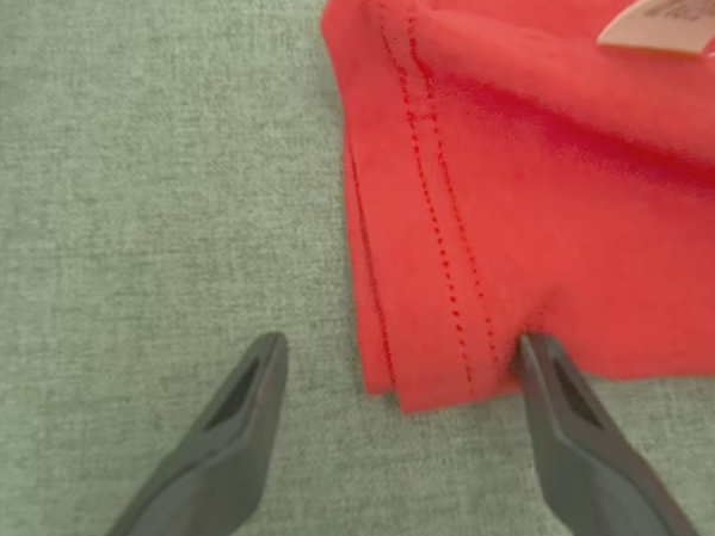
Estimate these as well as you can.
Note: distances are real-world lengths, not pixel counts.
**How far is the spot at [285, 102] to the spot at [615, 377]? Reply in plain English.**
The distance from the spot at [285, 102] to the spot at [615, 377] is 0.084 m.

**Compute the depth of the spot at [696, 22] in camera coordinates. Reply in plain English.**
Along the camera's viewing axis, the spot at [696, 22] is 0.107 m out.

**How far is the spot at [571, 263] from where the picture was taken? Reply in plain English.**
The distance between the lens and the spot at [571, 263] is 0.108 m.

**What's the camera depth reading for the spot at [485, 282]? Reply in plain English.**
As far as I can tell, the spot at [485, 282] is 0.105 m from the camera.

